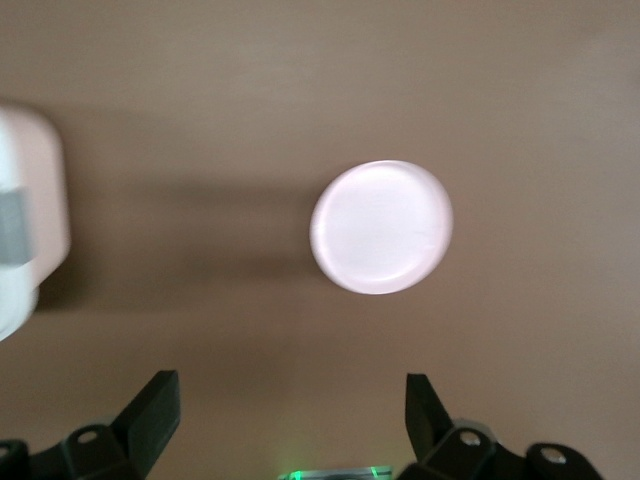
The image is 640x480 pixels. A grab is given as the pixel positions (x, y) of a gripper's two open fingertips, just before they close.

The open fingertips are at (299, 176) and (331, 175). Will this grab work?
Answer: No

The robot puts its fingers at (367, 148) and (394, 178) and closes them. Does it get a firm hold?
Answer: No

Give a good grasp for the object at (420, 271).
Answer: [[327, 284], [345, 264]]

